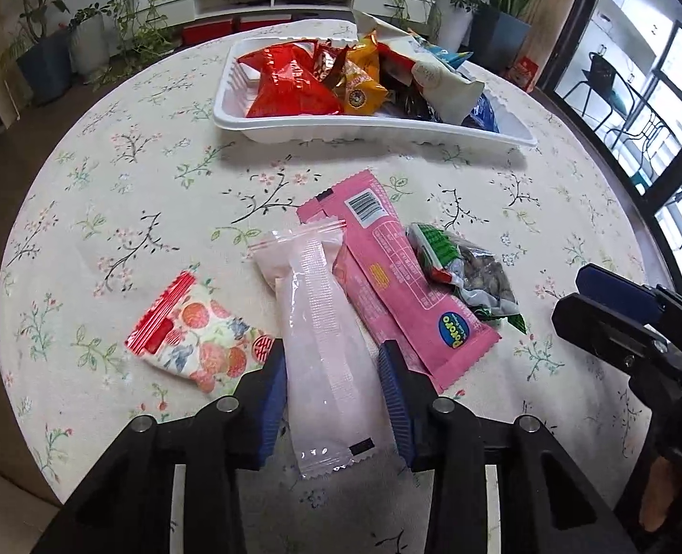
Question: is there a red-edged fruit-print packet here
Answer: Yes

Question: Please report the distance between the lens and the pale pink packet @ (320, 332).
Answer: Around 4.7 inches.

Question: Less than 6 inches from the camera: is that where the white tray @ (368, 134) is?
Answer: No

